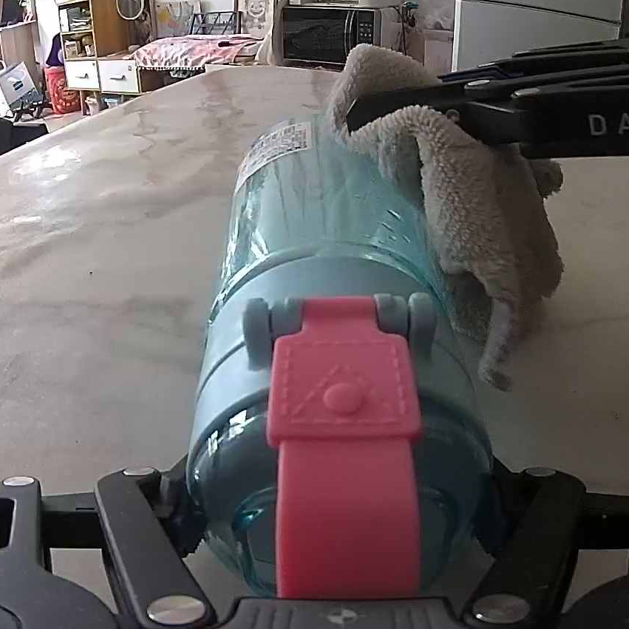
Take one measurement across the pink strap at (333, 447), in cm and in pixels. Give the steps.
Real size: about 2.1 cm
Edge pixels: (276, 447), (411, 447)
Size in the image = 411 - 276 = 135 px
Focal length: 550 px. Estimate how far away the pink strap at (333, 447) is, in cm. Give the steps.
Distance = focal length * real size / size in the image = 550 * 2.1 / 135 = 8.6 cm
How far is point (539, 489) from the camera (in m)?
0.097
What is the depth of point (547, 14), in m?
1.411
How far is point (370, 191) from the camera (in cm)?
15.2
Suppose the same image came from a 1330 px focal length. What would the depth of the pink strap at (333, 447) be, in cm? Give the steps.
Distance = focal length * real size / size in the image = 1330 * 2.1 / 135 = 20.7 cm
